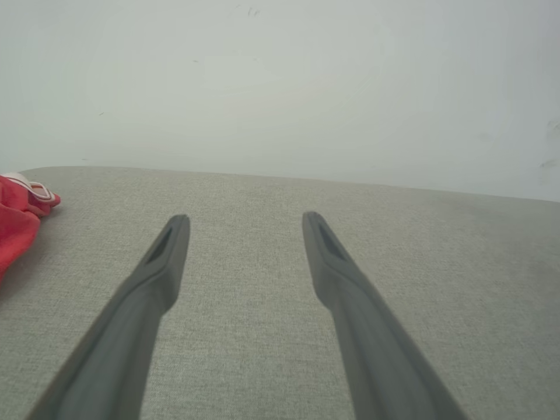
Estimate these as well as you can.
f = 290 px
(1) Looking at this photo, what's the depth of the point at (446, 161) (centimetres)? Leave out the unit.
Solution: 70.3
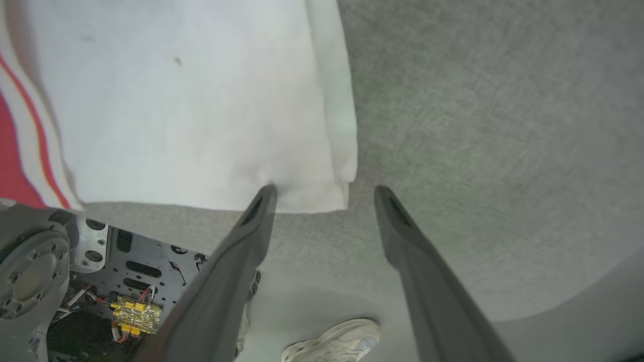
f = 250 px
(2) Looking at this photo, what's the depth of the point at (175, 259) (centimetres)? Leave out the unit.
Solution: 36.3
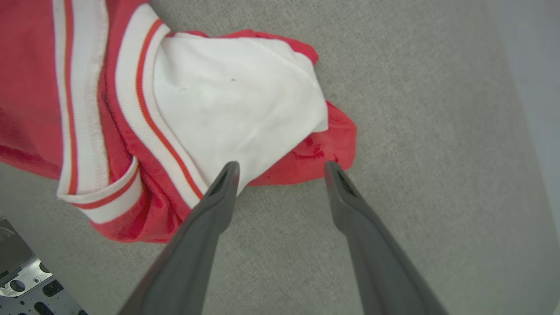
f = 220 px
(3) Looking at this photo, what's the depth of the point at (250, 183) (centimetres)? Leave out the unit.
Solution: 15.6
